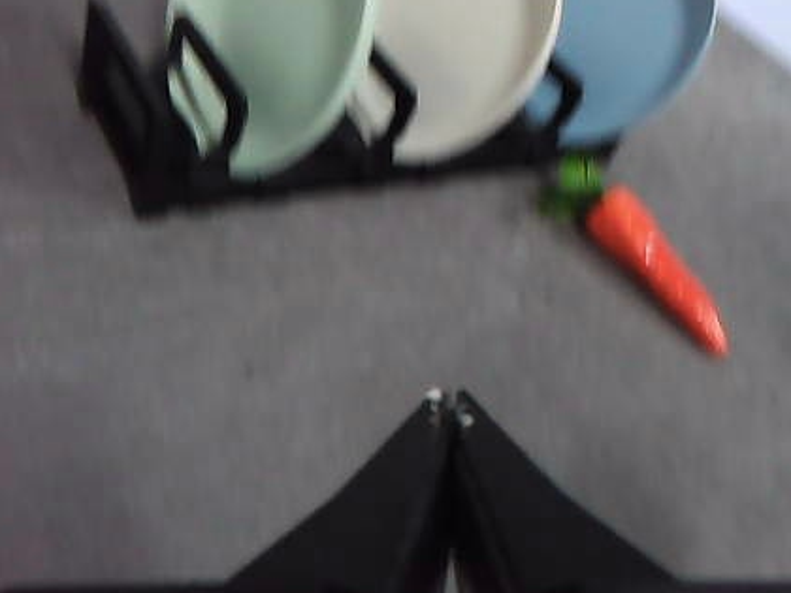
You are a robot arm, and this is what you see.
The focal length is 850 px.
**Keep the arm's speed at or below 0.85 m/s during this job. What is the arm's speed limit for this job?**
0.85 m/s

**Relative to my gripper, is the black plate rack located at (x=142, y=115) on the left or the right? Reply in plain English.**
Left!

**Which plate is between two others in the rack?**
The cream-coloured plate

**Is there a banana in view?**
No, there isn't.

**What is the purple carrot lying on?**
The carrot is orange-red, not purple, and it lies on a grey surface.

